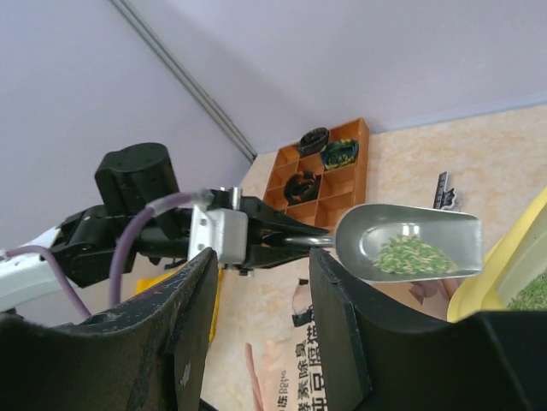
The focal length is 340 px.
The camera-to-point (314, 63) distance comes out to 80.0 cm.
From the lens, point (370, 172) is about 76.9 cm away.
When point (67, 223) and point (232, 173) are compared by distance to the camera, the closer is point (67, 223).
